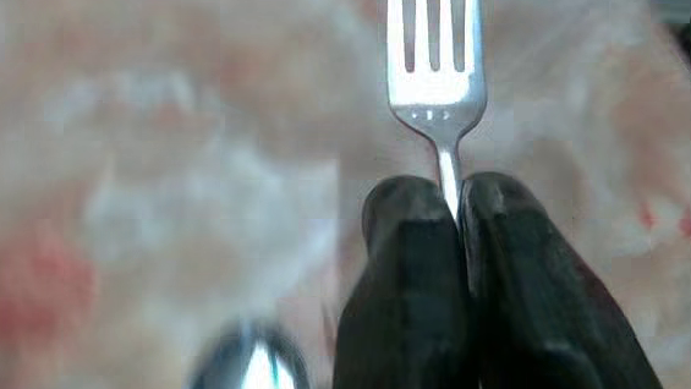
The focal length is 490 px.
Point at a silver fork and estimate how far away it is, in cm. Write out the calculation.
Location: (440, 102)
Edge pixels: (388, 75), (482, 68)
Size in the image = √((482 - 388)² + (75 - 68)²) = 94 px
Physical size ≈ 2.5 cm
Depth = focal length · physical size / size in the image = 490 · 2.5 / 94 = 13.0 cm
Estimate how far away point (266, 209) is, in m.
0.21
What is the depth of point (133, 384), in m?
0.16
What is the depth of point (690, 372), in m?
0.20
